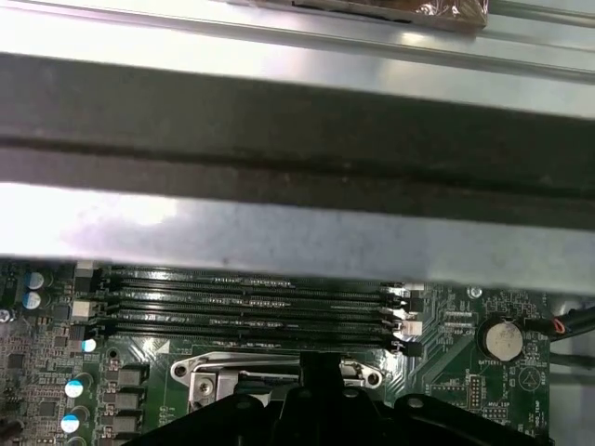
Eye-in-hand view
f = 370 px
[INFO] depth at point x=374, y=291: 18.4cm
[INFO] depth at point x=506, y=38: 23.1cm
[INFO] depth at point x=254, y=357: 17.7cm
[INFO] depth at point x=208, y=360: 17.4cm
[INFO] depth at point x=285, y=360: 17.8cm
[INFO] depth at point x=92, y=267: 15.9cm
